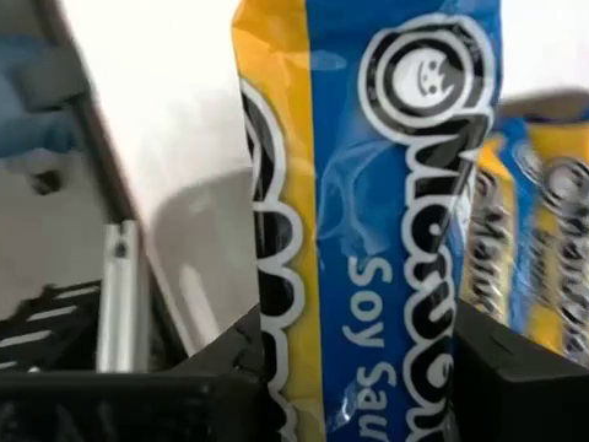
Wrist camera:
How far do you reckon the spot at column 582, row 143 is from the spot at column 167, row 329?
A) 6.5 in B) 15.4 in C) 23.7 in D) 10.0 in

D

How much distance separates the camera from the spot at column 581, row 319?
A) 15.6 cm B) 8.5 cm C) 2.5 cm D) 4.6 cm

A

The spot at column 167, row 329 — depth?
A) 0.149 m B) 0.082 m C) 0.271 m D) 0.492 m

C

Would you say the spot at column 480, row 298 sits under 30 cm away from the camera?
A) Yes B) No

A

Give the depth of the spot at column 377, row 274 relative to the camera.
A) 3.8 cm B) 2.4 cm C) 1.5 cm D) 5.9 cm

D

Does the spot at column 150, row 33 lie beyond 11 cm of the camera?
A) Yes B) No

A

